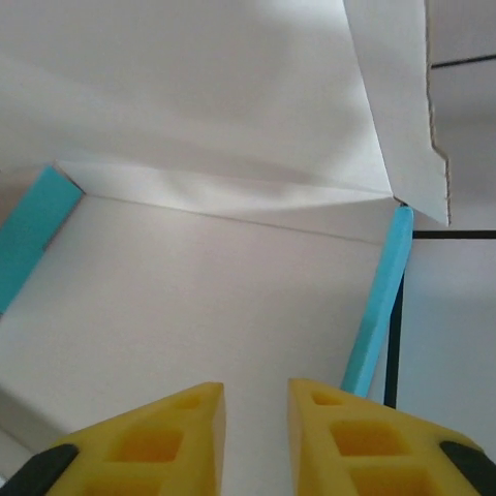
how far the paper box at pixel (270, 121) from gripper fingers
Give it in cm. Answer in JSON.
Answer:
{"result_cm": 8.3}
